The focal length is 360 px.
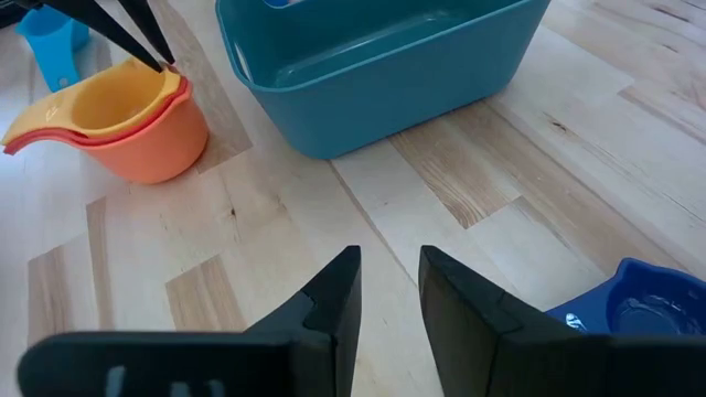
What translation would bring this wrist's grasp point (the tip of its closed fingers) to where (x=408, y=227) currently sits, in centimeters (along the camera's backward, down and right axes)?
(-11.1, -0.2, 2.1)

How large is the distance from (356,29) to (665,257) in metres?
0.273

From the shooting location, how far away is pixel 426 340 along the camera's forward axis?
0.184 meters

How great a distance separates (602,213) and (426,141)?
0.116 metres

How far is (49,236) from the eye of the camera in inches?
10.16

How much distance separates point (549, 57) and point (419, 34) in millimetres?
108

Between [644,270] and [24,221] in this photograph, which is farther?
[24,221]

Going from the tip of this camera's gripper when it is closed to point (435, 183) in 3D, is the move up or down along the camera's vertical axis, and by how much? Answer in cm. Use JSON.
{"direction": "up", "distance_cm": 3.0}

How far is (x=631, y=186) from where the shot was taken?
21.3 centimetres

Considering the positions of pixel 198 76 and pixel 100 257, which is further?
pixel 198 76

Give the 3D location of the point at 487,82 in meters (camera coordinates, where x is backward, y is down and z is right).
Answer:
(-0.244, -0.081, 0.088)

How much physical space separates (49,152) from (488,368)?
388mm

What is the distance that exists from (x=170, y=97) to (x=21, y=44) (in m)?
0.363

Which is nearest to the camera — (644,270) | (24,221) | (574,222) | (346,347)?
(346,347)

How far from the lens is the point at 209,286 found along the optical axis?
8.58 inches

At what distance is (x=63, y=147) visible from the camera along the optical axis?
1.018 ft

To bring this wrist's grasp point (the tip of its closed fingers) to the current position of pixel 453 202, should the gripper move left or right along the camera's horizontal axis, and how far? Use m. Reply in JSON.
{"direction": "right", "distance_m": 0.050}

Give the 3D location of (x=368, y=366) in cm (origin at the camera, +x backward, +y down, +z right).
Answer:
(-18.1, 8.4, 0.6)

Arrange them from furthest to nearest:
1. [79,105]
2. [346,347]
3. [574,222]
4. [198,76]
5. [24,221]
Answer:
[198,76]
[24,221]
[79,105]
[574,222]
[346,347]

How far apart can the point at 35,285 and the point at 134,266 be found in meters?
0.070

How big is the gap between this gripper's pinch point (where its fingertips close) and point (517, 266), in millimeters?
120

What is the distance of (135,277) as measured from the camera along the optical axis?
229 mm

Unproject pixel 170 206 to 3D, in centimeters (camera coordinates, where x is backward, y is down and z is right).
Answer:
(-25.6, 0.5, -13.4)

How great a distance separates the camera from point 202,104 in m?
0.313

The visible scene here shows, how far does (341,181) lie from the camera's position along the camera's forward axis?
24.6 centimetres

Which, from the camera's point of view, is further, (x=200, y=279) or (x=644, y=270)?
(x=200, y=279)

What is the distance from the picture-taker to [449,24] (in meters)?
0.315
